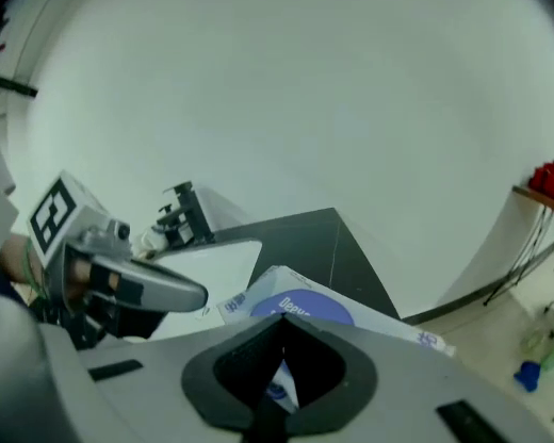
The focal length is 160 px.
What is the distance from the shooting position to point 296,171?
426 mm

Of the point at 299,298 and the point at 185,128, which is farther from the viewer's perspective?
the point at 185,128

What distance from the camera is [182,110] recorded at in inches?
15.07

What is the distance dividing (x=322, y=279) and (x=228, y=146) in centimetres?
40.5

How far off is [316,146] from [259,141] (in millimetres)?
149

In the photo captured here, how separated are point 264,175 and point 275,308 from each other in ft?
1.19

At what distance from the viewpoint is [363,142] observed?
14.70 inches

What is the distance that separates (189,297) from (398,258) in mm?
631

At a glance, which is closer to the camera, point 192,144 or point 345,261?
point 345,261

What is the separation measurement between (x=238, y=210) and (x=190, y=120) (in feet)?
0.98

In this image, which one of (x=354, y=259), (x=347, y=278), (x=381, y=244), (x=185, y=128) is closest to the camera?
(x=347, y=278)

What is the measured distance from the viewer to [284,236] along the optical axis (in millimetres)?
362

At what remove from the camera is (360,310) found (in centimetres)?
12.1

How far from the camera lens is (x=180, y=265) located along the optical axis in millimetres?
463

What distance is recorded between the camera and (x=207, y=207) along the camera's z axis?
19.64 inches

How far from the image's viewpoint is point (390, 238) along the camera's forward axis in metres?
0.46

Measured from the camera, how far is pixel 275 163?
0.42 meters

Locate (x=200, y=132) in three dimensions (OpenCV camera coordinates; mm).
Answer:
(-213, -252, 407)

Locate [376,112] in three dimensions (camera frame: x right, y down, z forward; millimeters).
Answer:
(252, -290, 338)

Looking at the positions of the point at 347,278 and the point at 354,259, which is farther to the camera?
the point at 354,259

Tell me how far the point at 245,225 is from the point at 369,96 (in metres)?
0.50

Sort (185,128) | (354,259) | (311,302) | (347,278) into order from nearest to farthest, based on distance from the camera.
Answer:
1. (311,302)
2. (347,278)
3. (354,259)
4. (185,128)

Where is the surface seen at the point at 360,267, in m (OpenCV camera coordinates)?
(0.118, 0.064, 0.203)
